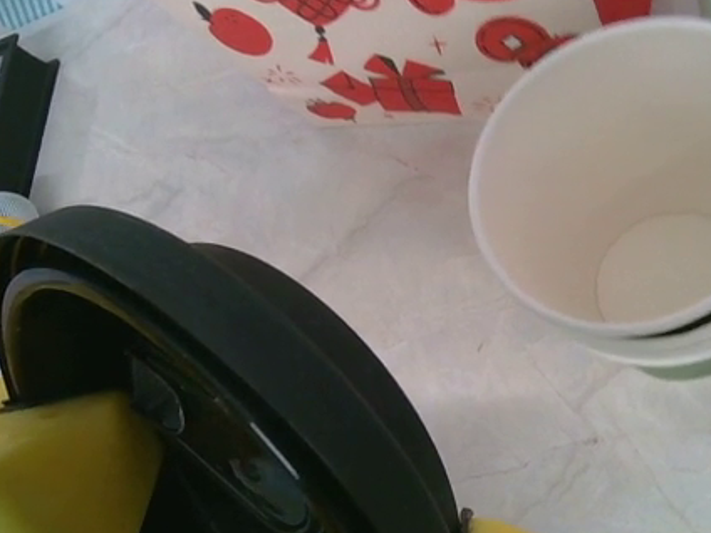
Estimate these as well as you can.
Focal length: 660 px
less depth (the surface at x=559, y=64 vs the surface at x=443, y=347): the surface at x=559, y=64
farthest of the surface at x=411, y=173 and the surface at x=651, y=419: the surface at x=411, y=173
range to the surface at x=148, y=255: 7.0 cm
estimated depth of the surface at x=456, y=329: 35.3 cm
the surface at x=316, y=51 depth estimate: 35.3 cm
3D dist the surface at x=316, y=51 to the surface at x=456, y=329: 16.4 cm
